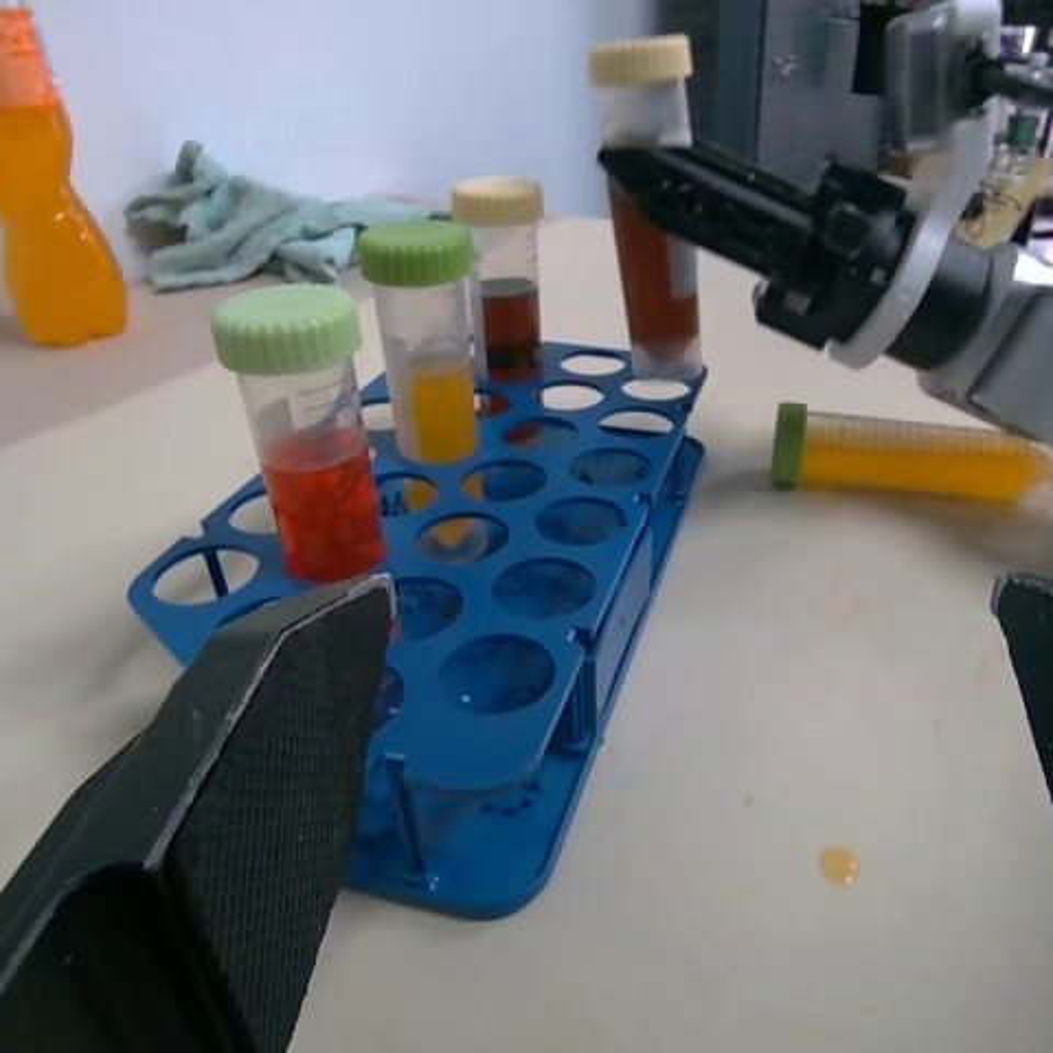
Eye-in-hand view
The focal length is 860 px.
**Before I pick it up, is the green cap at (270, 330) wider than 2 inches? (yes/no)**
no

**Estimate how far from the lens the green cap at (270, 330) is. Round it.**
8 inches

**Looking at this photo, what's the depth of the green-capped yellow tube? Round it.**
14 inches

